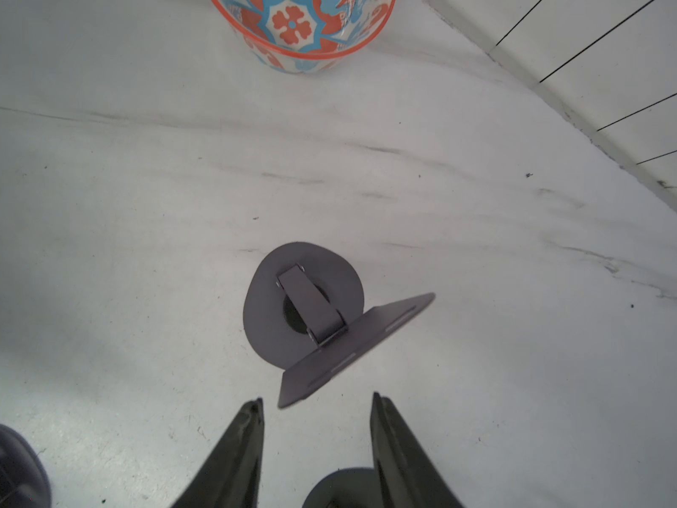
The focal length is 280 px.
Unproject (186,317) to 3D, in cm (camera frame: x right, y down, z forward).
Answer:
(-9.9, 3.8, 17.7)

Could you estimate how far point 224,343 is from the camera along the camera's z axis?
0.598ft

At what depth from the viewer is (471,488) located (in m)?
0.222

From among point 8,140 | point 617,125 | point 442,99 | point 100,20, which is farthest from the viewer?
point 617,125

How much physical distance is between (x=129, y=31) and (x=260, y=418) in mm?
245

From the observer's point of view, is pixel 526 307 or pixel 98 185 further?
pixel 526 307

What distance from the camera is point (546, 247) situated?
266 millimetres

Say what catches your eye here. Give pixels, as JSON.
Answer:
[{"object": "half-raised phone stand", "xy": [307, 303]}]

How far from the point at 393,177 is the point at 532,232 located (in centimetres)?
13.4

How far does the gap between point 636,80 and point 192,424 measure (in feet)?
1.404

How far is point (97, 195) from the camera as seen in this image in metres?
0.169

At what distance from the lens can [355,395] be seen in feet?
0.669

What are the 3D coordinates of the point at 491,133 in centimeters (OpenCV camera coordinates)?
(13.2, -9.9, 26.2)

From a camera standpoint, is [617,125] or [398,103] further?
[617,125]

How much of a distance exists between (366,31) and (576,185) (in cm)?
23.8

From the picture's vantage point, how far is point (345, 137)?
22.2cm

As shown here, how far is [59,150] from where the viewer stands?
0.541 ft

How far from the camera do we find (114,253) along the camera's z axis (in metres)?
0.168
